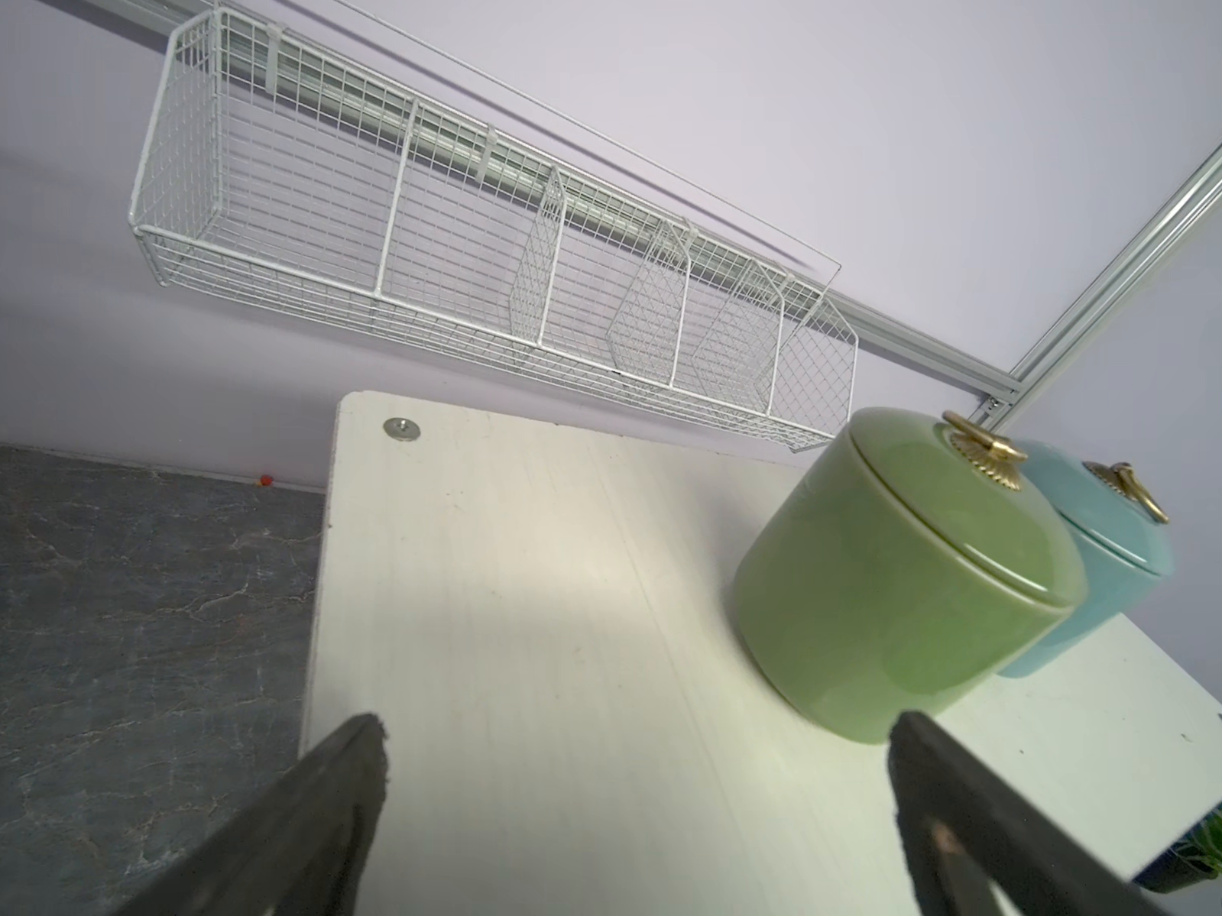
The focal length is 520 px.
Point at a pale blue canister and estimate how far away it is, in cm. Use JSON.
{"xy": [1115, 547], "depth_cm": 19.1}
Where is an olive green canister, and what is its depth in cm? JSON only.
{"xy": [909, 586], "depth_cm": 13.8}
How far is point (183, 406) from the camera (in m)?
0.500
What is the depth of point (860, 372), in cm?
70.1
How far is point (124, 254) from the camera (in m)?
0.415
